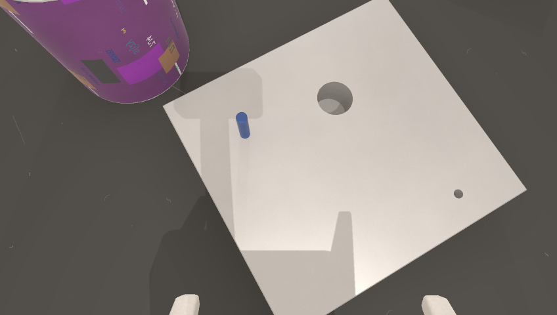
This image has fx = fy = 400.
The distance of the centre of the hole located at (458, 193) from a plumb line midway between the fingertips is 10 centimetres.
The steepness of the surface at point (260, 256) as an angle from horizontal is 0°.
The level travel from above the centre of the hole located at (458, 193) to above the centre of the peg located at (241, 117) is 12 centimetres.
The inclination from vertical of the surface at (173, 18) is 0°.
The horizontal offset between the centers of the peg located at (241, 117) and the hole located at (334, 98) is 5 centimetres.
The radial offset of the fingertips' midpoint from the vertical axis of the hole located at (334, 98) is 10 centimetres.
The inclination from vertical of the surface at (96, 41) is 0°.
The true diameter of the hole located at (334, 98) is 2 centimetres.
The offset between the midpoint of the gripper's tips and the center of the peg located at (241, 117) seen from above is 8 centimetres.
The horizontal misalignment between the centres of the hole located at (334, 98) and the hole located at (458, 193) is 8 centimetres.
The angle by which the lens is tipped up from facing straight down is 15°.
